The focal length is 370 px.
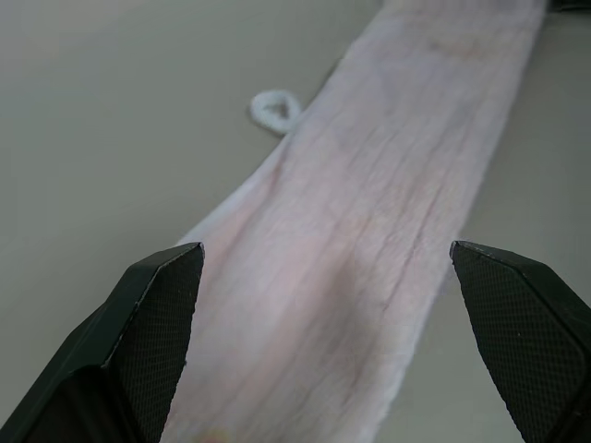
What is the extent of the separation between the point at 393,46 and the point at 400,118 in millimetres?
85

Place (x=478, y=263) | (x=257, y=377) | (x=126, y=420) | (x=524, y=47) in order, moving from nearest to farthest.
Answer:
(x=126, y=420) → (x=478, y=263) → (x=257, y=377) → (x=524, y=47)

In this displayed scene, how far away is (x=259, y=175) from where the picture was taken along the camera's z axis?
0.653 ft

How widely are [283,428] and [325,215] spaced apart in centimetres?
9.0

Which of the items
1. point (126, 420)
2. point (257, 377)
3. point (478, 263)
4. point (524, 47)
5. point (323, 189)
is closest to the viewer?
point (126, 420)

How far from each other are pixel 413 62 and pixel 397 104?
5.3 cm

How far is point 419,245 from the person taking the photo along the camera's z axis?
6.36 inches

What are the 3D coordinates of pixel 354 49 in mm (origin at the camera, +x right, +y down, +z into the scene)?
(43, -130, 269)

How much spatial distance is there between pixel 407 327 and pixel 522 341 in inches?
2.80

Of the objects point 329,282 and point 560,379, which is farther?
point 329,282

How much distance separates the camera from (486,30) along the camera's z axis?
0.277 metres

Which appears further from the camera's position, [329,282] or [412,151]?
[412,151]

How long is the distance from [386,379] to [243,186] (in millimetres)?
117

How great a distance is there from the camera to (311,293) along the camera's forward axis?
150mm

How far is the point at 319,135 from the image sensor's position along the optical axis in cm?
21.2

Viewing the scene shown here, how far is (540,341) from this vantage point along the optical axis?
2.62 inches

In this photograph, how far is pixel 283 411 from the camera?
13.0 cm

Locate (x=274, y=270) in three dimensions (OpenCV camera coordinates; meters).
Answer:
(-0.009, 0.021, 0.156)

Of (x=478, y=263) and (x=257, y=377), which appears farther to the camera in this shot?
(x=257, y=377)

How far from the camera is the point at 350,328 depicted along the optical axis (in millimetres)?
143

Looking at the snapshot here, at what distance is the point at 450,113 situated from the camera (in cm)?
22.4

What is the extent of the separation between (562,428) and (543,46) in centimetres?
29.0

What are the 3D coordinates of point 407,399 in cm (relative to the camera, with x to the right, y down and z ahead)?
(3.9, 6.1, 12.4)
